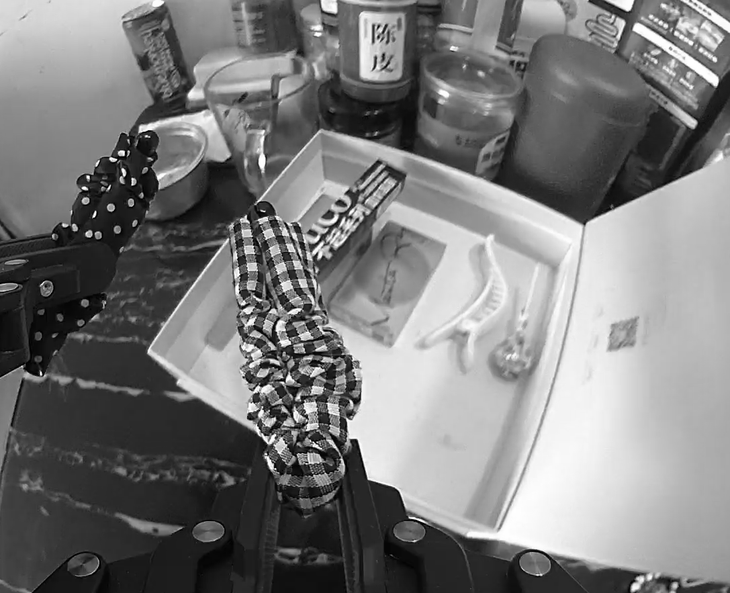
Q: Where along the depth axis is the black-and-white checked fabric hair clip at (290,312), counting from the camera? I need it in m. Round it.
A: It's about 0.12 metres away.
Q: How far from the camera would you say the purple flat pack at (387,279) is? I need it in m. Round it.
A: Maybe 0.29 metres.
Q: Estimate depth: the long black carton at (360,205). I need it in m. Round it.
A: Maybe 0.27 metres.
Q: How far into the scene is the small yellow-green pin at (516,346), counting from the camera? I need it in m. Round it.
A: Its depth is about 0.26 metres.
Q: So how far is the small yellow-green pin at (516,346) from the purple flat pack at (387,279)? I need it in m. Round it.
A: roughly 0.10 metres
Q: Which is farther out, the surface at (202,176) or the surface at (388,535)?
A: The surface at (202,176) is the farther one.
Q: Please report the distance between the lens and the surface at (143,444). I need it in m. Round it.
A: Close to 0.24 metres.
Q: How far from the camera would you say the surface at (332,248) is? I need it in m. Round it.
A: Approximately 0.25 metres.
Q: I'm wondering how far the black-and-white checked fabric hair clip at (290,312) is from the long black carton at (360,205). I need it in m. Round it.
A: Close to 0.17 metres.
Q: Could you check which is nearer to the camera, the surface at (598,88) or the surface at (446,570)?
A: I'd say the surface at (446,570).
